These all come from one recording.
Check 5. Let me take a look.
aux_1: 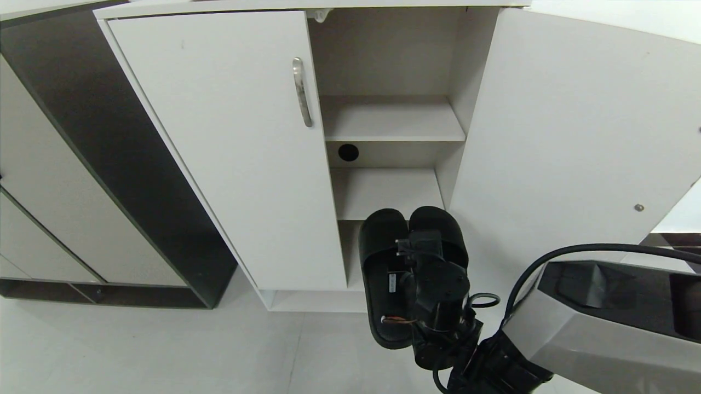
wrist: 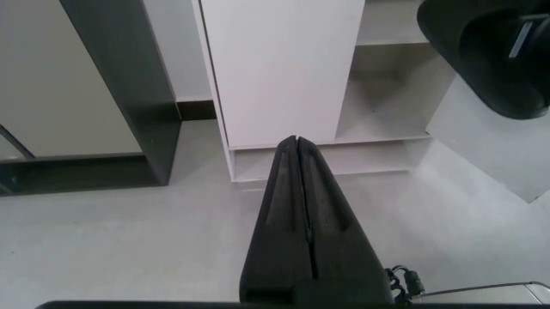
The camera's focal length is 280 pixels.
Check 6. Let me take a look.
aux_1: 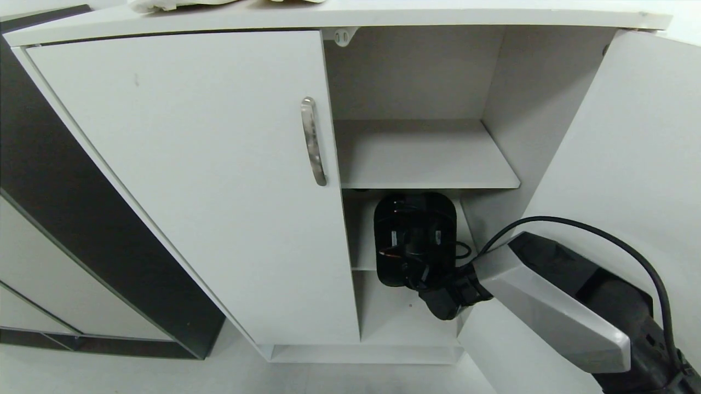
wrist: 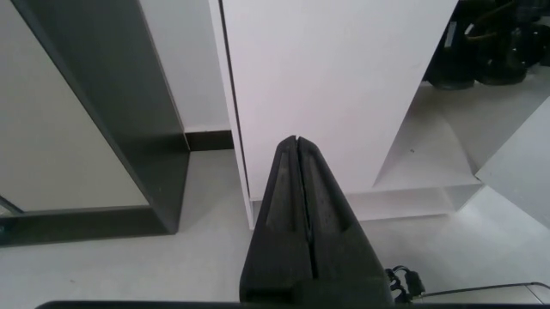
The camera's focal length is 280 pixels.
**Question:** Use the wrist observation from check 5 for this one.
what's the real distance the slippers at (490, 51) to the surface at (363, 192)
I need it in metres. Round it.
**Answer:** 0.37 meters

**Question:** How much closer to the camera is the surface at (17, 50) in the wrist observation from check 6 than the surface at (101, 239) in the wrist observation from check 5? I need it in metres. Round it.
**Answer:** 0.32 meters

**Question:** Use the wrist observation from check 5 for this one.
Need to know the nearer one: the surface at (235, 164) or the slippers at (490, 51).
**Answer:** the slippers at (490, 51)

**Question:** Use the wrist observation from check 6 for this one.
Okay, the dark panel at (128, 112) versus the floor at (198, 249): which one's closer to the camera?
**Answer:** the dark panel

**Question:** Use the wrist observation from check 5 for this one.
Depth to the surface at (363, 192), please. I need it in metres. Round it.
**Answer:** 0.65 meters

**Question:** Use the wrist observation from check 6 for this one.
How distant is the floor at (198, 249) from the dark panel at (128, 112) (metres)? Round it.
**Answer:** 0.30 meters

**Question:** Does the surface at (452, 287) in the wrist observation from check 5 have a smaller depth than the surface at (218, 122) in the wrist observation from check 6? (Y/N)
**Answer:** Y

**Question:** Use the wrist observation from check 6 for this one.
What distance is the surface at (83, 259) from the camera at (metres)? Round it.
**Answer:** 0.55 meters

